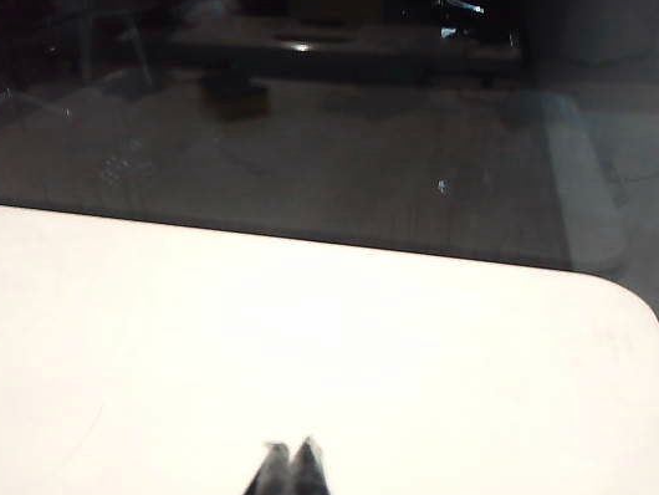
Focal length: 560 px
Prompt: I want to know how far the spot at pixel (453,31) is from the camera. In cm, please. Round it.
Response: 38 cm

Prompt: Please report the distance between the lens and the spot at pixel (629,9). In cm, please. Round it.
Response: 35 cm

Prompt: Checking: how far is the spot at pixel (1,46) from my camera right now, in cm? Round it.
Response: 46 cm

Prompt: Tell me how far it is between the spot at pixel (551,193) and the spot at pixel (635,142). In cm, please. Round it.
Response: 7 cm

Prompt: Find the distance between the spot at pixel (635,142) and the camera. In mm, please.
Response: 397 mm

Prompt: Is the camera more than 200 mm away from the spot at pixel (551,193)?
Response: yes

